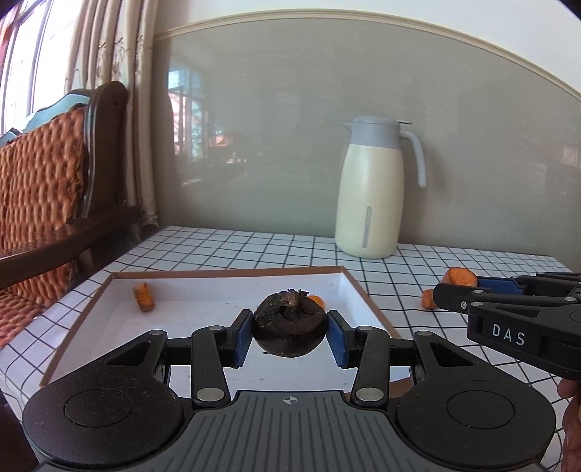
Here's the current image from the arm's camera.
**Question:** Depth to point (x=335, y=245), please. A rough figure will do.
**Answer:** 57 centimetres

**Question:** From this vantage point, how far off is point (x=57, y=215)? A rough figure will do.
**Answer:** 47 centimetres

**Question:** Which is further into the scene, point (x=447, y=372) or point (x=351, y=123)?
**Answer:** point (x=351, y=123)

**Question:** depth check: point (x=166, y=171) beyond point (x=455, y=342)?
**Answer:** yep

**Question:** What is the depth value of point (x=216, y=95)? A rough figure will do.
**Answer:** 57 centimetres

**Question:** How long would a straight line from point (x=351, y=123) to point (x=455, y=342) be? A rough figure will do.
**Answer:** 42 centimetres

